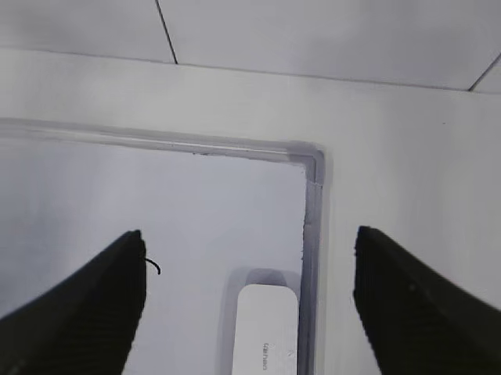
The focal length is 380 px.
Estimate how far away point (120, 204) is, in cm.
45.6
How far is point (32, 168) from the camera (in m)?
0.477
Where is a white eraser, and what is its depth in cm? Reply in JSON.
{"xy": [264, 349], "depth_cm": 39.3}
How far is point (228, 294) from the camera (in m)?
0.416
